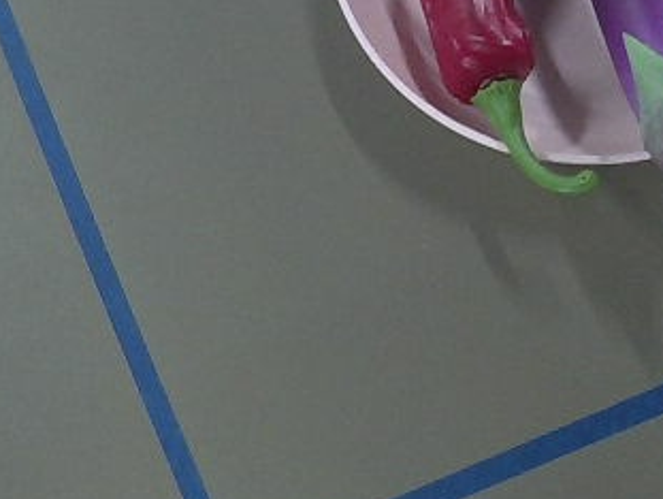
| depth reading for the spot at (632, 291) | 364 mm |
| dist the spot at (54, 340) to the spot at (35, 116) | 95 mm |
| sensor-to-spot at (425, 43) distance | 377 mm |
